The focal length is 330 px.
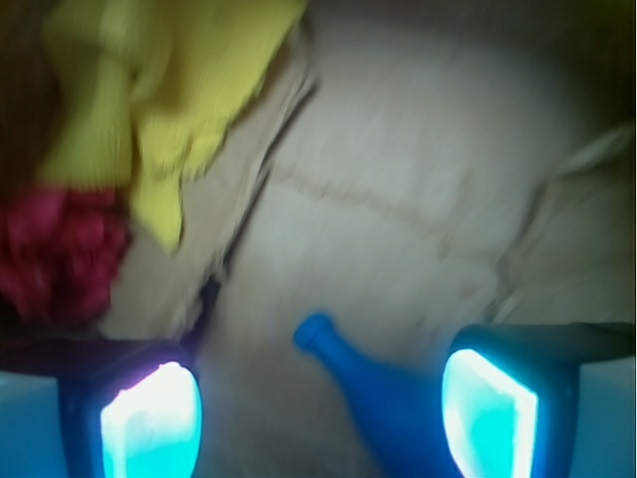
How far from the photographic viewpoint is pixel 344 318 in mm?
132

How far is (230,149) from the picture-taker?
0.470 ft

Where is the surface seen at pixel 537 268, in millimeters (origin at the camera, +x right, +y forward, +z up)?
(95, 128, -10)

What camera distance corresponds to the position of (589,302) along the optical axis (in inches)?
4.90

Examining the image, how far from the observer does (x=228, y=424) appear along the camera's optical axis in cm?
13.1

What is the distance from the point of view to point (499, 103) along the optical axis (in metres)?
0.14

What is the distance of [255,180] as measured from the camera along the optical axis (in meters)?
0.14

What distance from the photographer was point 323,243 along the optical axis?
0.14 metres

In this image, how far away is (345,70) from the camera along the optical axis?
0.468ft

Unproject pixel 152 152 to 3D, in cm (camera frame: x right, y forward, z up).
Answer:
(-6.7, 14.5, 4.1)

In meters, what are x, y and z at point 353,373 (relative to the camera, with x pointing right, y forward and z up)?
(0.020, 0.127, -0.051)

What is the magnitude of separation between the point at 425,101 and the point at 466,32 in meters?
0.04

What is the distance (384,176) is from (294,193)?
38 millimetres

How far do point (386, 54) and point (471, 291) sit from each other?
0.11 m

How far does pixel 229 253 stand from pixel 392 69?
0.11 metres

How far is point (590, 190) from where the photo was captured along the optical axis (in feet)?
0.42

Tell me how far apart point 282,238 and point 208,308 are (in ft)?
0.14

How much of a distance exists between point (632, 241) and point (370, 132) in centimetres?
12.2
